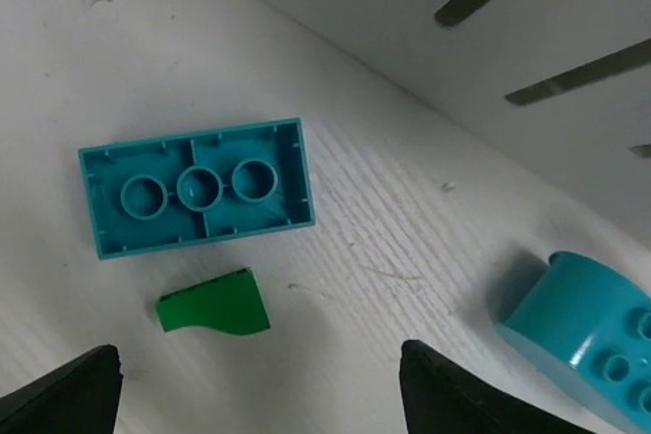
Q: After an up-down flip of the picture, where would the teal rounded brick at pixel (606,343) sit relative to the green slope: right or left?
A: right
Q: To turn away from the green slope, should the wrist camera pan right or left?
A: right
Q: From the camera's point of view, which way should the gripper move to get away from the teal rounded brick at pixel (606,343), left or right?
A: left
